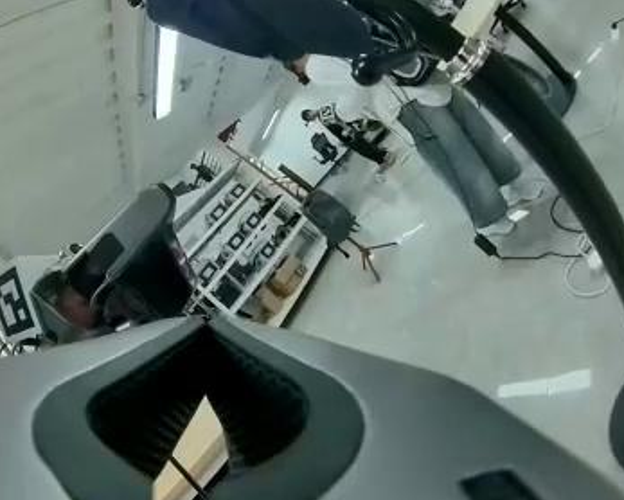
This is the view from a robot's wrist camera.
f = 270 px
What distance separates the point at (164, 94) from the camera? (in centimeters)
200.2 cm.

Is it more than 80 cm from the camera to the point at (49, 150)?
Yep.

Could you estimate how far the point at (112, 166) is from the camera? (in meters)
2.556 m.

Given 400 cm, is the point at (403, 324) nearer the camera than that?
Yep.

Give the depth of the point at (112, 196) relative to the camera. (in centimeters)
299.1 cm.

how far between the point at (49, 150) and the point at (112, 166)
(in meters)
1.062 m.

